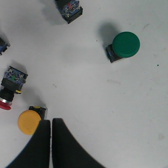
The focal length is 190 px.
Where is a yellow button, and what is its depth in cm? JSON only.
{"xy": [28, 122], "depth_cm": 30.2}
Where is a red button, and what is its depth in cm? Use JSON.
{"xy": [4, 98], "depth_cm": 34.5}
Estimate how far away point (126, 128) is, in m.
0.355
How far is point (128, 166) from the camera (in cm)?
35.5
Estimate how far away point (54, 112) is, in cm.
37.6
